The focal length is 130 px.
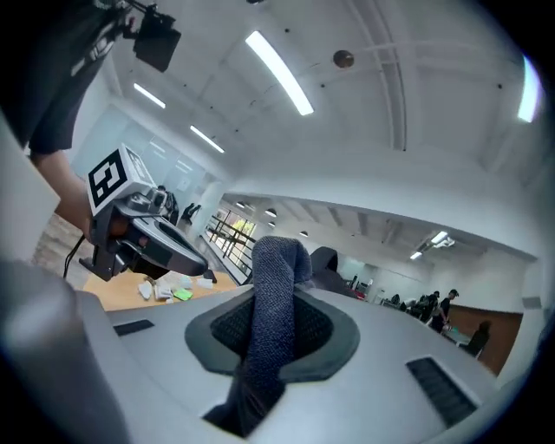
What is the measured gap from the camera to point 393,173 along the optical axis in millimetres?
1589

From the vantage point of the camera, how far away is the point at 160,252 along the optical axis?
11.5cm

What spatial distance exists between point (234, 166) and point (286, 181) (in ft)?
9.544

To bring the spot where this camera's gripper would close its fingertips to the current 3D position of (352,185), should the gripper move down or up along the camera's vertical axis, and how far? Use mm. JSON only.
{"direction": "up", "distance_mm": 641}

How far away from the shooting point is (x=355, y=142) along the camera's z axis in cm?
215.3

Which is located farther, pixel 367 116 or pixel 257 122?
pixel 257 122

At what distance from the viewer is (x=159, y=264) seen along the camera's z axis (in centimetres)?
11.6

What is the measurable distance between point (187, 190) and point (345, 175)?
489.3cm

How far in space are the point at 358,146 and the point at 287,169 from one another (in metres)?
1.653

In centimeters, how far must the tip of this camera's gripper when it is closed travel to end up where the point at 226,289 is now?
81.6

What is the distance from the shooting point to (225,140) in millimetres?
3942

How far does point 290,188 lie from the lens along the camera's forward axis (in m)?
2.809

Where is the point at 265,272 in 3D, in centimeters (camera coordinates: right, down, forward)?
(-0.7, 3.7, 8.7)

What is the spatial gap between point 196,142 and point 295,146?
135.34 inches

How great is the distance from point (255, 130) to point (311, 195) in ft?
8.014

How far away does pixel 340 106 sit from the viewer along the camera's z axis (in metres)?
1.697

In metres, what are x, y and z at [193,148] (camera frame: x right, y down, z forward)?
(-2.867, -2.504, 3.823)

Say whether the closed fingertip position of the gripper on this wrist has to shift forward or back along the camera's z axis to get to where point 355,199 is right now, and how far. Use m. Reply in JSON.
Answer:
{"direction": "forward", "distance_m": 1.759}

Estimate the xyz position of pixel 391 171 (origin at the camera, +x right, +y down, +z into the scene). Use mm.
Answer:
(1844, -781, 1618)

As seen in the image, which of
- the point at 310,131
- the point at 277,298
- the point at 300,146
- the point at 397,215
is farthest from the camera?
the point at 300,146

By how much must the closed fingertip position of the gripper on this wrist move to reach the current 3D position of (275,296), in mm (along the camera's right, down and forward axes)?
(7, -2, -25)

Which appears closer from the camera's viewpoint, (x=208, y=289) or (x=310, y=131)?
(x=208, y=289)

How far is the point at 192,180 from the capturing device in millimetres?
4178

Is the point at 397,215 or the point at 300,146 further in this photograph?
the point at 300,146

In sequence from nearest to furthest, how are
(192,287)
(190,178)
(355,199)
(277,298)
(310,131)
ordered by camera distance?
(277,298)
(192,287)
(355,199)
(310,131)
(190,178)

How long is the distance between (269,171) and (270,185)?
0.555 meters

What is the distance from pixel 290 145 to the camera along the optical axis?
3.165 metres
